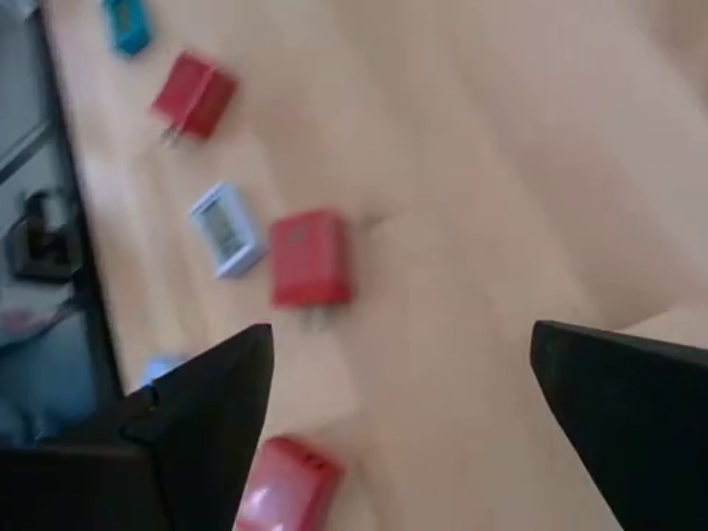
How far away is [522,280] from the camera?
25.7 cm

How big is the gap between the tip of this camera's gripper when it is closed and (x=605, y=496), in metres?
0.047

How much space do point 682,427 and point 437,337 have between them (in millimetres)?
209

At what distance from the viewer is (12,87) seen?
52.2cm

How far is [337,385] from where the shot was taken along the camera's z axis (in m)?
0.298

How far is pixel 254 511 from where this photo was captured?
0.280m

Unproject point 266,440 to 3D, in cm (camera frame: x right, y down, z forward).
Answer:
(-5.7, 11.4, 31.3)

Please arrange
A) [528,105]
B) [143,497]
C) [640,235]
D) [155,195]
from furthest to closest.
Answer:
[155,195] > [528,105] > [640,235] > [143,497]

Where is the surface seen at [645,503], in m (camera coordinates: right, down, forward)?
(0.046, 0.037, 0.074)

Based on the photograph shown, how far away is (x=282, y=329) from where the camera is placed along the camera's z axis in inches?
12.68

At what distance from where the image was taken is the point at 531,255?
257 millimetres

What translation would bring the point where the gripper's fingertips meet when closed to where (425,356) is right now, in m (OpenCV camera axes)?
(0.028, 0.034, 0.166)

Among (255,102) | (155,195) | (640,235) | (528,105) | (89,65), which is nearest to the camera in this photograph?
(640,235)

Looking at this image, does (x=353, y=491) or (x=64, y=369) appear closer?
(x=353, y=491)

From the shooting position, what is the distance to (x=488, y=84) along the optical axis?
0.930 ft

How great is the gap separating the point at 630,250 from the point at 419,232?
112mm

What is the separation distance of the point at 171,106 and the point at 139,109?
0.080 metres

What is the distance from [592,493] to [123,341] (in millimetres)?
344

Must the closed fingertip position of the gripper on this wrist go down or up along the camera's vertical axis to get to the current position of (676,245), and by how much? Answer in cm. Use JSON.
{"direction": "up", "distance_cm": 2.8}

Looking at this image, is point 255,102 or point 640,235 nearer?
point 640,235

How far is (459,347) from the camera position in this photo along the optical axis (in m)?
0.267

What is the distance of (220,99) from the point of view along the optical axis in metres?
0.372

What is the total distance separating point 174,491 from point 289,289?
228mm

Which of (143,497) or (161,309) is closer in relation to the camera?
(143,497)

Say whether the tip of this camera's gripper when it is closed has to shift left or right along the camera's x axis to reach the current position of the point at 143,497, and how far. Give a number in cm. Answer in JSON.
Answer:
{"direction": "left", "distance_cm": 3.7}

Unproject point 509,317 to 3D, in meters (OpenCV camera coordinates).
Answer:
(0.084, 0.028, 0.257)

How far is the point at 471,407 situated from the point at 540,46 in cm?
20.8
